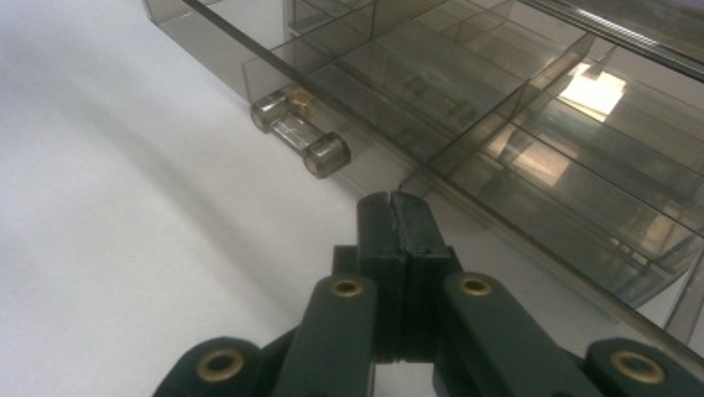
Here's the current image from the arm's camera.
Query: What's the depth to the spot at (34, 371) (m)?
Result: About 0.144 m from the camera.
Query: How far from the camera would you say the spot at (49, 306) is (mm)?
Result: About 159 mm from the camera.
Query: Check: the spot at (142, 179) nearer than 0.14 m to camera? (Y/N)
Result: N
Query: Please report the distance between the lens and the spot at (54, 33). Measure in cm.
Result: 27.7 cm from the camera.
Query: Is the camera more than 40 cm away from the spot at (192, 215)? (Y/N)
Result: N
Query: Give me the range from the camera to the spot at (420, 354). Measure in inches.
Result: Its depth is about 3.1 in.
